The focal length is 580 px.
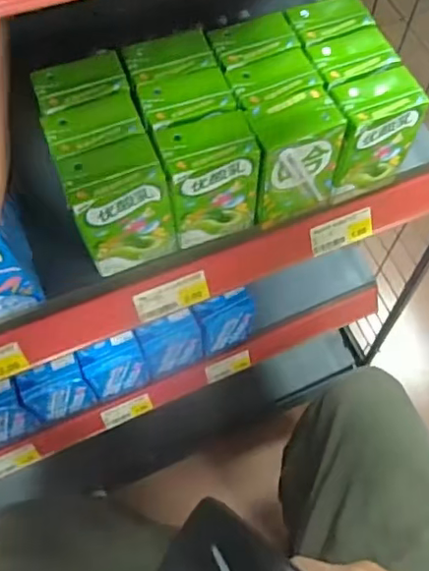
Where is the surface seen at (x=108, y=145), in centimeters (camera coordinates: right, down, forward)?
(-7.2, -9.5, 39.5)

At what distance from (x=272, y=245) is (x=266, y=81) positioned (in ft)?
0.465

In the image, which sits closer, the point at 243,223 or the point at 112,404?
the point at 243,223

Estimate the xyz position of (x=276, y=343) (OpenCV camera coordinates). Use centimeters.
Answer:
(8.4, 7.7, 78.3)

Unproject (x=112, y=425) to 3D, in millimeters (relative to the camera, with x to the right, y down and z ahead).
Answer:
(-126, 173, 758)

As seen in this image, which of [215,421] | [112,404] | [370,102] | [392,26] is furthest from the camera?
[215,421]

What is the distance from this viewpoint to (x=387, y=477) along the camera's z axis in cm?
57.7

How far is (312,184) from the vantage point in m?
0.452

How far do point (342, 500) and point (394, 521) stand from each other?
0.198 feet

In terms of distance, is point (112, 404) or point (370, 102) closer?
point (370, 102)

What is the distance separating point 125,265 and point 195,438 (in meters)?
0.661

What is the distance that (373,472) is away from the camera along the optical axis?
588 millimetres

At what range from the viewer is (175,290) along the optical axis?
0.485m

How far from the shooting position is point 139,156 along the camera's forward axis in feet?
1.280

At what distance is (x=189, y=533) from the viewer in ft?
1.149

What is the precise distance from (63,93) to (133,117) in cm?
5.4

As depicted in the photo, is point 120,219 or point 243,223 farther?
point 243,223

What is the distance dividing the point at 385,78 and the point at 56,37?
0.327 metres

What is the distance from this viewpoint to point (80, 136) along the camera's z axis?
39.8 cm

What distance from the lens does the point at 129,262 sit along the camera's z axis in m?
0.464

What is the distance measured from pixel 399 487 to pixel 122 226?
369 mm

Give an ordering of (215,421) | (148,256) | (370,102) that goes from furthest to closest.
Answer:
(215,421) > (148,256) > (370,102)

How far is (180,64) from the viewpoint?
42.5cm
